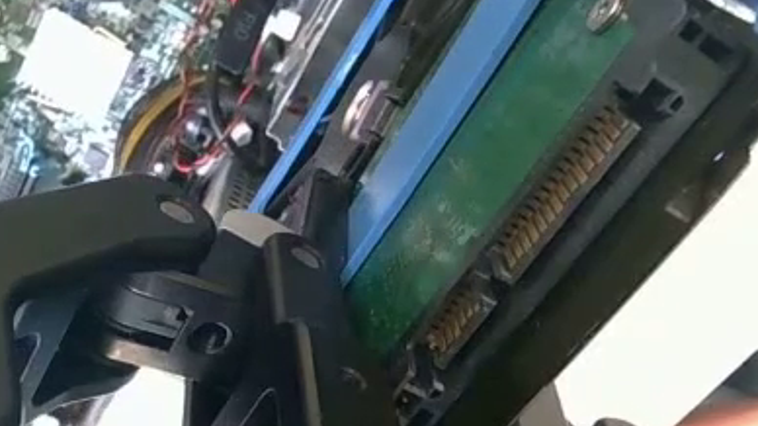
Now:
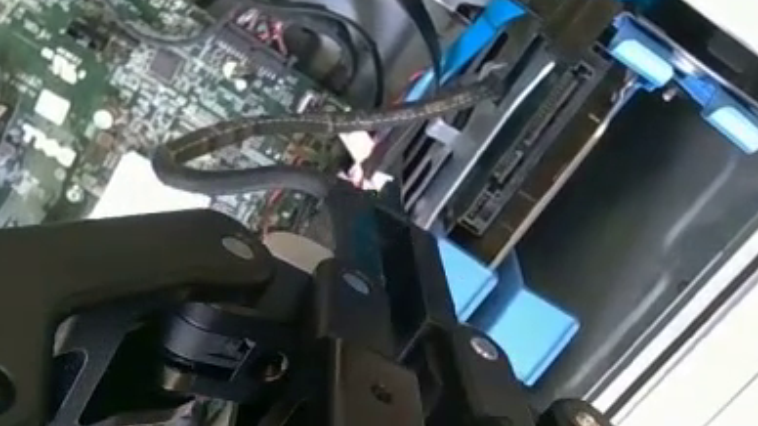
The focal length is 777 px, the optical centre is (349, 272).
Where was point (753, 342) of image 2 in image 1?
hidden
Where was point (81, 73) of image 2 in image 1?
out of view
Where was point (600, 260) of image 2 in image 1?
hidden
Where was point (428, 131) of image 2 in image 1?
out of view
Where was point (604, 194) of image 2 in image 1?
hidden
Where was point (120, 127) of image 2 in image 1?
out of view
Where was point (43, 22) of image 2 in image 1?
out of view
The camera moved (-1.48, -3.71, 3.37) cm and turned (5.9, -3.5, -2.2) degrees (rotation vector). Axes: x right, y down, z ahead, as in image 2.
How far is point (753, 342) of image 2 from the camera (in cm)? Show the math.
In image 1: hidden, so can't triangulate
Depth ≈ 39.2 cm
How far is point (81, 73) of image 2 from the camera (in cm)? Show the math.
In image 1: out of view, so can't triangulate
Depth ≈ 34.4 cm
